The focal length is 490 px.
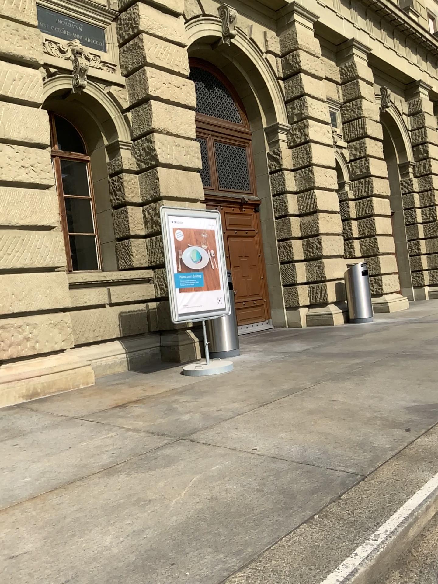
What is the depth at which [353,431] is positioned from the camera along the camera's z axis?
3.09m

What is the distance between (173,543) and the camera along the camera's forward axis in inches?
77.4

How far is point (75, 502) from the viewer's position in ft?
8.08

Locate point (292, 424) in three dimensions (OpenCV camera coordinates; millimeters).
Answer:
(511, 957, 3359)

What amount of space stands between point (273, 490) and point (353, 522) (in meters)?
0.47

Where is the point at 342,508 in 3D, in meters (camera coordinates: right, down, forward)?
(0.53, 0.96, 2.09)

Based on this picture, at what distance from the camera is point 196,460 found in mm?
2838

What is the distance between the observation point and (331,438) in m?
3.02

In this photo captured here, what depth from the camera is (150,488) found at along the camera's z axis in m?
2.52

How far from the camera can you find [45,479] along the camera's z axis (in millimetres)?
2811

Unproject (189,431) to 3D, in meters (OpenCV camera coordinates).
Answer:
(-0.20, 1.02, 3.41)

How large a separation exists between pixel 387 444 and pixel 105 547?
1.65 metres

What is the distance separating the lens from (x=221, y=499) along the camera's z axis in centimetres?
231

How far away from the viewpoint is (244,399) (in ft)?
13.7
